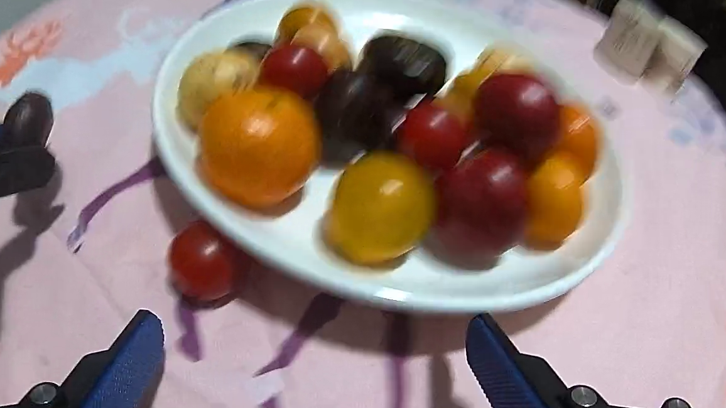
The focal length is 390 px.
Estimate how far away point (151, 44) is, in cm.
25.7
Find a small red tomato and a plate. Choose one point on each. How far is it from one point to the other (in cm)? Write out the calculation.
Small red tomato: at (210, 266), depth ~ 12.5 cm
Plate: at (527, 277), depth ~ 13.1 cm
Offset in the image plane ~ 11.7 cm
Depth offset = 13.1 - 12.5 = 0.6 cm
Straight-line distance = sqrt(offset in the image plane**2 + depth offset**2) = sqrt(11.7**2 + 0.6**2) = 11.7 cm
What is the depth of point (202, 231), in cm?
13.2
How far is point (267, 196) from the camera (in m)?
0.143
